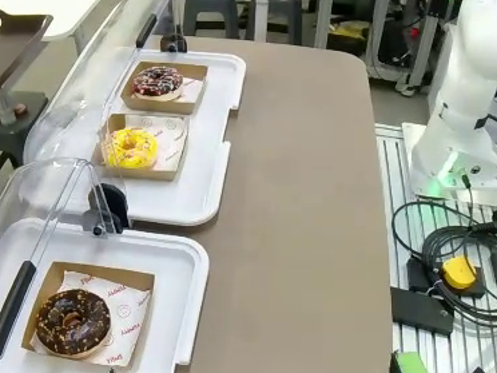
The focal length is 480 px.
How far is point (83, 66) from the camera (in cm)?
64.6
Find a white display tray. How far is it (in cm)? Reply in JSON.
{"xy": [177, 260], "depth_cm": 64.6}
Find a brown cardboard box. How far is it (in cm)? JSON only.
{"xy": [191, 71], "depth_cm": 92.0}
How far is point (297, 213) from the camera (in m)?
0.72
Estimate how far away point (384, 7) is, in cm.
204.5
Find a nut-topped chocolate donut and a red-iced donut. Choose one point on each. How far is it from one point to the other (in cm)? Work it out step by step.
Nut-topped chocolate donut: at (72, 322), depth ~ 56.6 cm
Red-iced donut: at (158, 79), depth ~ 87.2 cm
Difference in the image plane ~ 40.1 cm
Depth difference = 87.2 - 56.6 = 30.6 cm
Total distance = sqrt(difference in the image plane**2 + depth difference**2) = sqrt(40.1**2 + 30.6**2) = 50.4 cm
